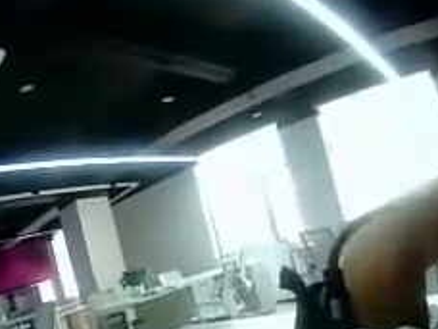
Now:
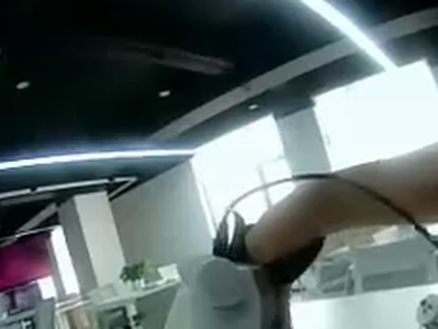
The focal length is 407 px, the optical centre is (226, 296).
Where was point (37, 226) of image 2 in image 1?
[39, 229]
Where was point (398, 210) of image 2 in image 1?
moved
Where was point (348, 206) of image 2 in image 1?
moved
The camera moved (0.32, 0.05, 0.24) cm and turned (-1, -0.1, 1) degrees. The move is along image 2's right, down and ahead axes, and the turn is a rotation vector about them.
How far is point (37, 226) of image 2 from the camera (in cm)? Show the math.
In image 1: (39, 229)
Lens distortion: too large to triangulate
Estimated depth ≈ 491.5 cm
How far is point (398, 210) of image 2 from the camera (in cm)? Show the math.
In image 1: it moved, so can't triangulate
Estimated depth ≈ 29.8 cm
